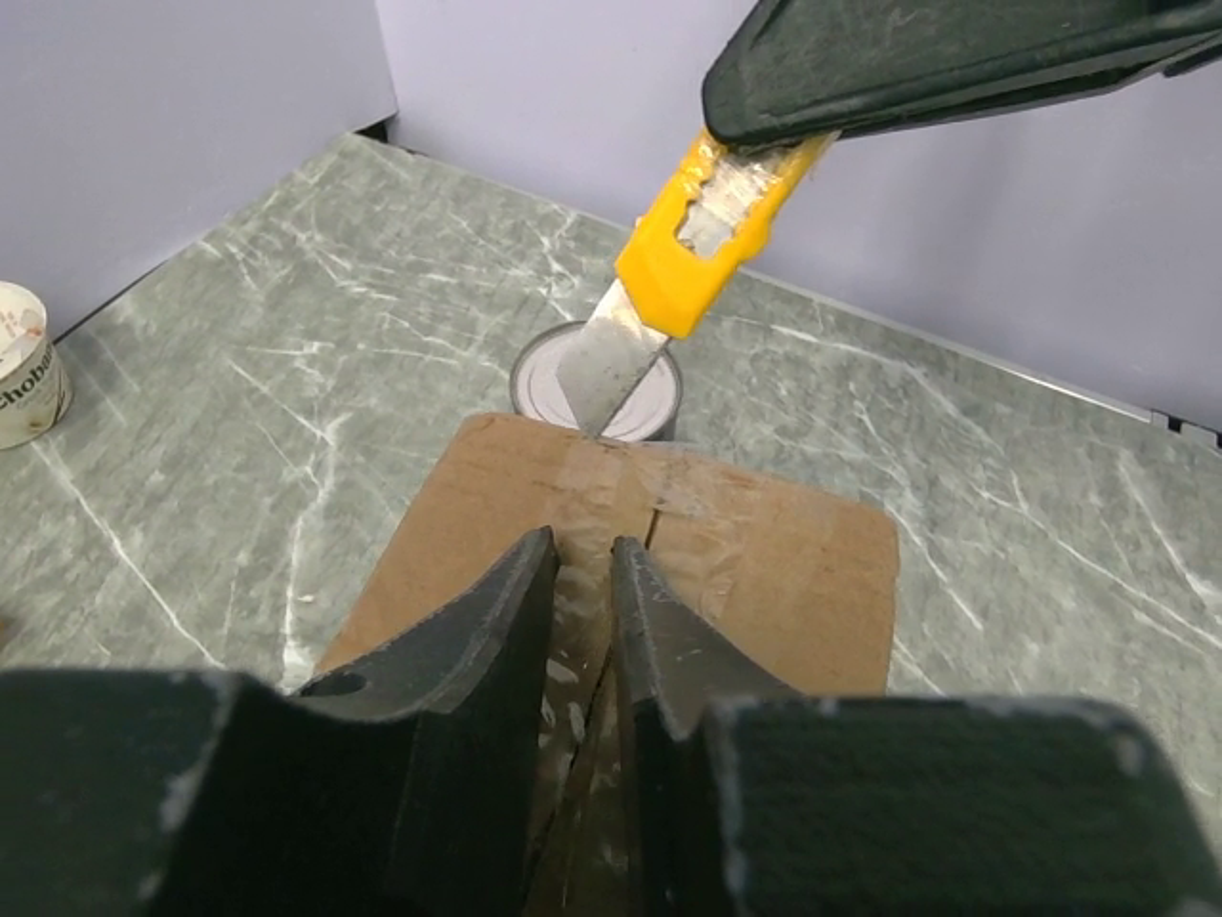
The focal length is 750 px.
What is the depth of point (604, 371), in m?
0.169
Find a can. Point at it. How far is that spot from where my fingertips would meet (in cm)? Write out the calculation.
Where the fingertips would meet: at (578, 552), depth ≈ 14.9 cm
Can: at (35, 390), depth ≈ 41.0 cm
Forward = object depth - fingertip depth = 41.0 - 14.9 = 26.1 cm
Right of the fingertips ≈ -31.2 cm
Down from the fingertips ≈ -5.8 cm
Total distance = √(forward² + right² + down²) = √(26.1² + (-31.2)² + (-5.8)²) = 41.1 cm
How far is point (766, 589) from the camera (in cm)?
15.3
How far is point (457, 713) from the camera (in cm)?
6.3
